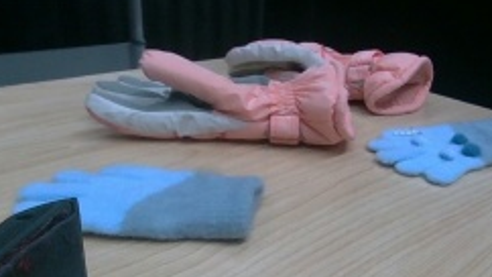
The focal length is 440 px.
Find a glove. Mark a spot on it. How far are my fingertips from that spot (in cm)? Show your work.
Where the fingertips would meet: pixel (291, 233), depth ≈ 11.4 cm
Glove: pixel (145, 202), depth ≈ 24.2 cm
Ahead = object depth - fingertip depth = 24.2 - 11.4 = 12.8 cm
Right of the fingertips ≈ -6.9 cm
Down from the fingertips ≈ -0.8 cm
Total distance = √(ahead² + right² + down²) = √(12.8² + (-6.9)² + (-0.8)²) = 14.6 cm
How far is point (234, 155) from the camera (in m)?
0.33
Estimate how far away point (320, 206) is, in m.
0.27
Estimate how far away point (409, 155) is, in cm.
32.8
